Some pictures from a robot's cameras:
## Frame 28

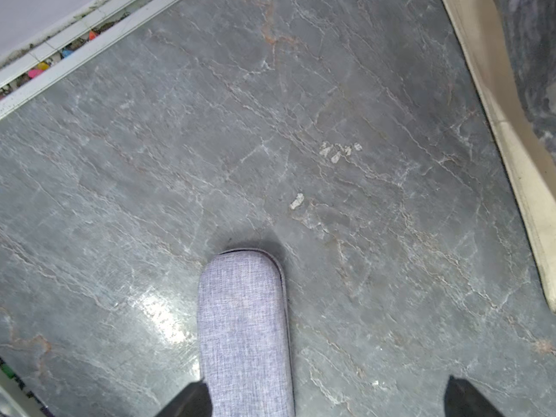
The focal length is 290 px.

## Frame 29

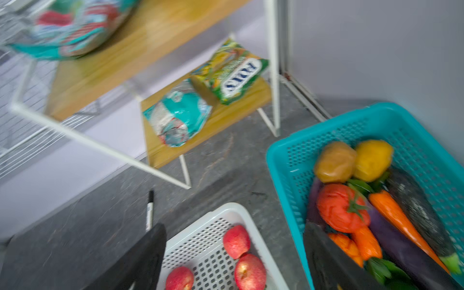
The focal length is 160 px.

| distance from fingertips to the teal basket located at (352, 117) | 32.9 cm |
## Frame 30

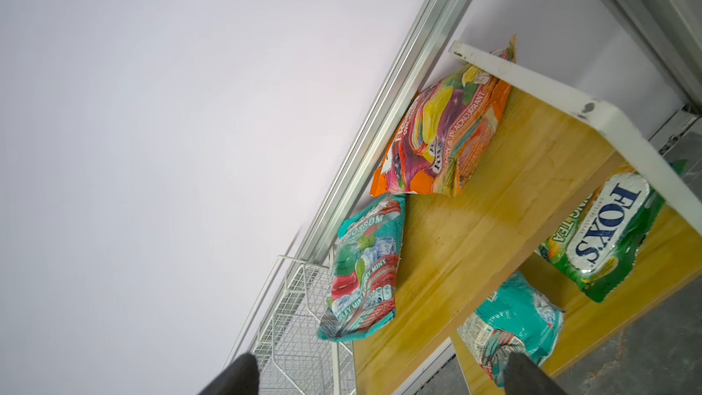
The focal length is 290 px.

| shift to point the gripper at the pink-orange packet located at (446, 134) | 5.4 cm right, 3.0 cm up |
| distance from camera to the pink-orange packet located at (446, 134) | 22.9 cm |
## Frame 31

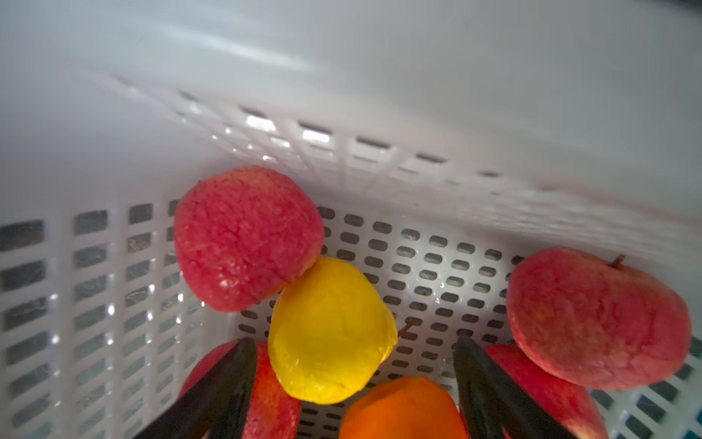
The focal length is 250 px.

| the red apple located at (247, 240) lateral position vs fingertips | 3.4 cm left |
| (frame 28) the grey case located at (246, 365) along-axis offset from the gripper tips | 8.3 cm |
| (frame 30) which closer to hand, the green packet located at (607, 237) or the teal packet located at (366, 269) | the teal packet |
